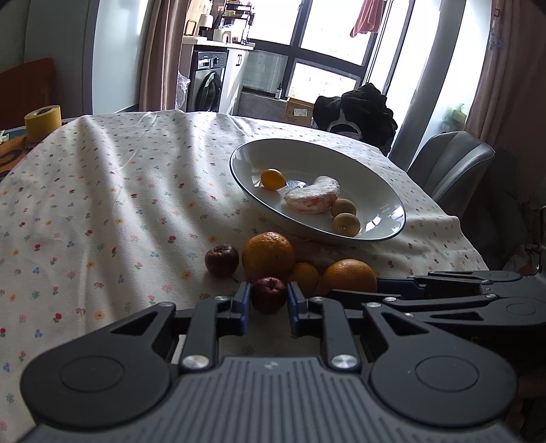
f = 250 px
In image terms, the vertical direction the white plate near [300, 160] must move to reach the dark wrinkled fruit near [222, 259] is down.
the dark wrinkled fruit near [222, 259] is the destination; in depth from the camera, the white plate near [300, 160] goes closer
